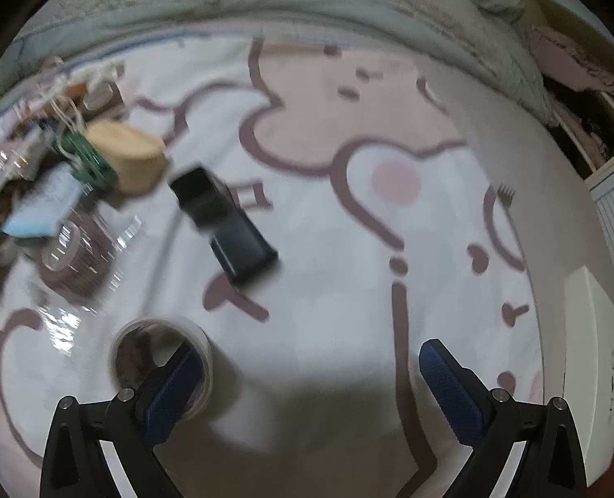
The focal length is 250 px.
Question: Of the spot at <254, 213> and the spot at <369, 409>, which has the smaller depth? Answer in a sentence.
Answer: In this photo, of the spot at <254, 213> and the spot at <369, 409>, the one closer to the camera is the spot at <369, 409>.

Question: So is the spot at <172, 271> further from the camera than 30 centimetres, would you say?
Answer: No.

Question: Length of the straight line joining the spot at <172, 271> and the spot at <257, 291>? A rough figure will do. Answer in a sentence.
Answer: Going straight from the spot at <172, 271> to the spot at <257, 291> covers 5 centimetres.

